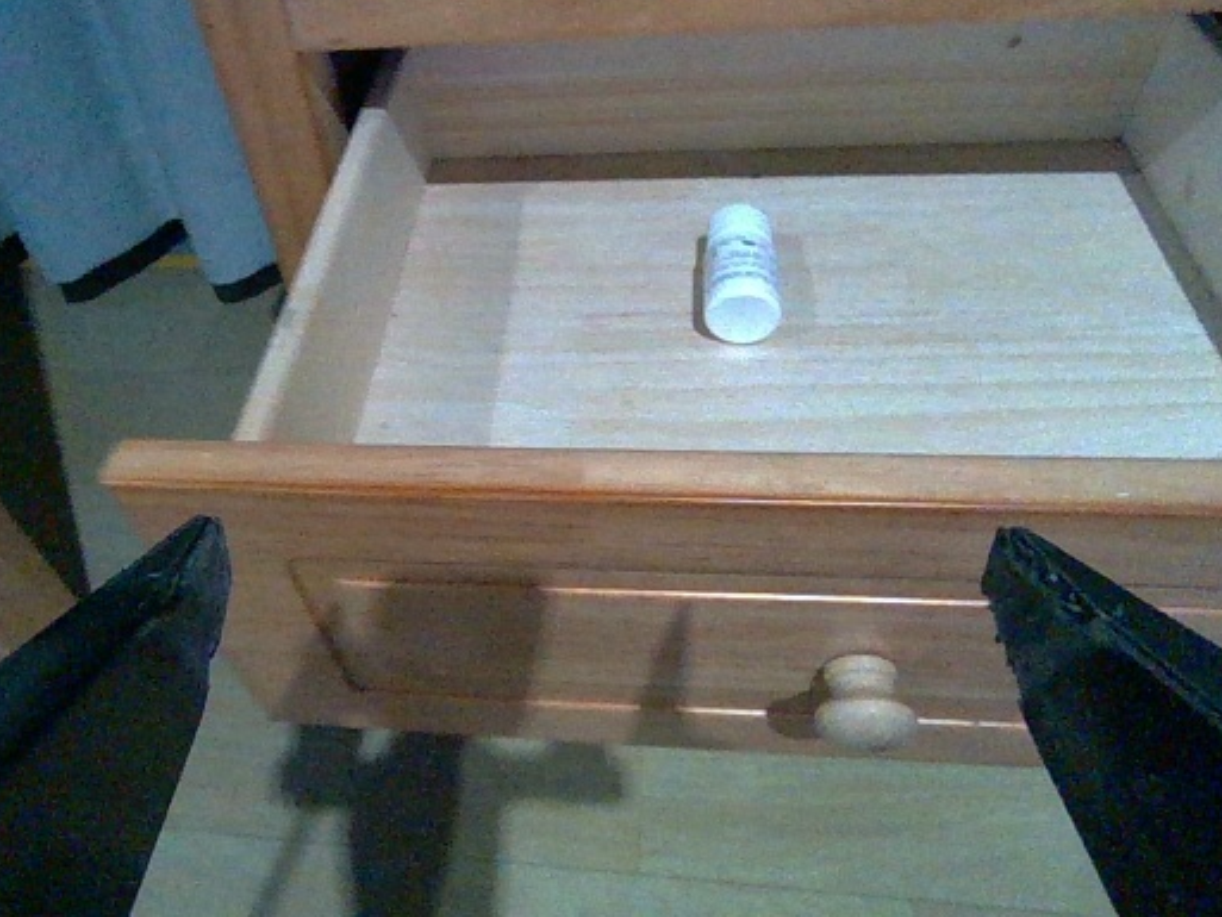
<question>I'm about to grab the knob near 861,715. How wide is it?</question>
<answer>approximately 2.0 centimeters</answer>
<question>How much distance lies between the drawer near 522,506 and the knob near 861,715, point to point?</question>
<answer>approximately 10.6 centimeters</answer>
